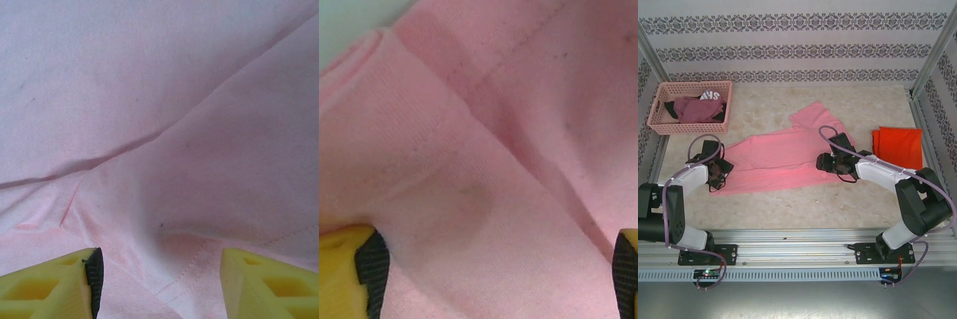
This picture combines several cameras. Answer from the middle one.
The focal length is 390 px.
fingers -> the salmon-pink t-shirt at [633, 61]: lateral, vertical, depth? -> Right: 3.6 cm, up: 3.6 cm, forward: 3.2 cm.
